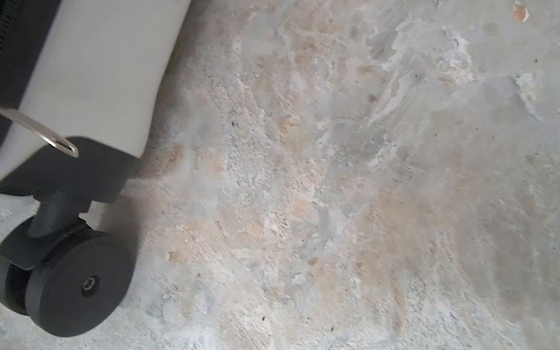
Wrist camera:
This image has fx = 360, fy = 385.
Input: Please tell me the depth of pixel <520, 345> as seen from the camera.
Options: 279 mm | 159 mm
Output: 159 mm
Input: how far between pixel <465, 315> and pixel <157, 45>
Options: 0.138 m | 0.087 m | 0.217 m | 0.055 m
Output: 0.217 m
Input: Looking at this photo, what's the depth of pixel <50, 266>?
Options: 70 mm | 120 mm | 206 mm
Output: 206 mm
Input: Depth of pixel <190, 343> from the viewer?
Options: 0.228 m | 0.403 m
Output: 0.228 m
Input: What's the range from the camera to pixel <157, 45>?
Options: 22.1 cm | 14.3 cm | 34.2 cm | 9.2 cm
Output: 22.1 cm
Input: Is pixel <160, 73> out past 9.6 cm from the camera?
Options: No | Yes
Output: Yes
